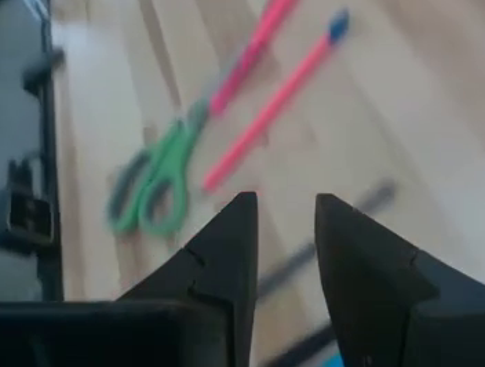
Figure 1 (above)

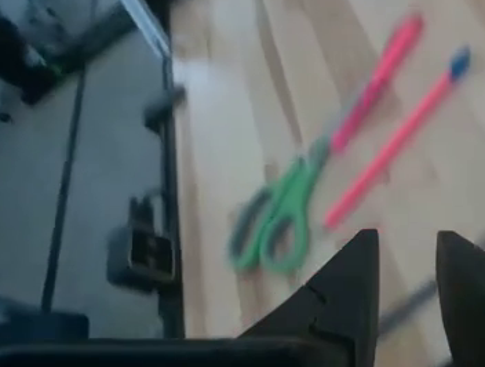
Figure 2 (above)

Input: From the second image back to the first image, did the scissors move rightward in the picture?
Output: No.
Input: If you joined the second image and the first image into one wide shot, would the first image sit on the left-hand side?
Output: No.
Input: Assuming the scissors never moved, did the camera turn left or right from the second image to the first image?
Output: Right.
